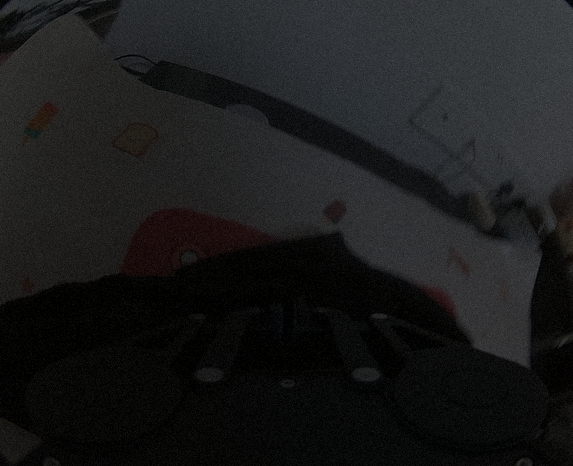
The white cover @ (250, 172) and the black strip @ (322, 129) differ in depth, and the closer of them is the white cover.
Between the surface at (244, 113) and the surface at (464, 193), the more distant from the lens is the surface at (464, 193).
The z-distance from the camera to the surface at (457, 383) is 1.9 inches.
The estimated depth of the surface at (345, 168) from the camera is 12.2 inches.
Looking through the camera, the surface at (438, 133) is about 15.0 inches away.
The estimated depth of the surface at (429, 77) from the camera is 12.2 inches.
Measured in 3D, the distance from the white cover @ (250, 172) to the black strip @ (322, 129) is 6.2 inches.
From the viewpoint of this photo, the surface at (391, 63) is 12.1 inches away.
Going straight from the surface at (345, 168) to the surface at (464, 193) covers 13.3 inches.
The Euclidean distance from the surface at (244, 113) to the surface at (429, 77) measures 11.1 inches.
